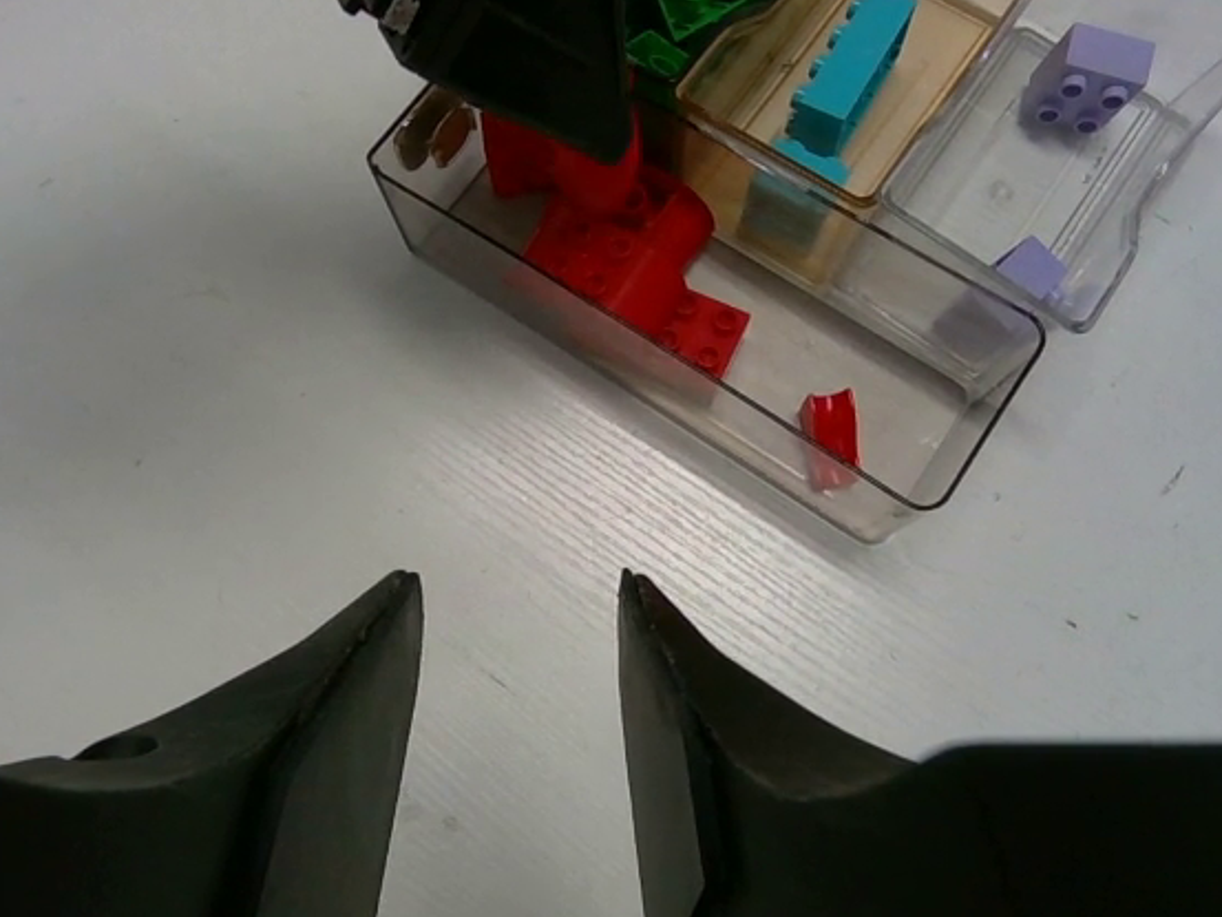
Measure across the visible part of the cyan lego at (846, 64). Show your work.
Real size ≈ 2.4 cm
Opposite edges: (826, 53), (880, 84)
Apparent size = √((880 - 826)² + (84 - 53)²) = 62 px
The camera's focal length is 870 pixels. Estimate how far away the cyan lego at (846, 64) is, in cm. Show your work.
Depth = focal length × real size / apparent size = 870 × 2.4 / 62 = 33.7 cm
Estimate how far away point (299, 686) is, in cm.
9.3
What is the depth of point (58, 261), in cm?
37.5
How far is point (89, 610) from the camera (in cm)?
33.6
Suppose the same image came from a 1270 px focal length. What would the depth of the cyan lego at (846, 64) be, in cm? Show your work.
Depth = focal length × real size / apparent size = 1270 × 2.4 / 62 = 49.2 cm
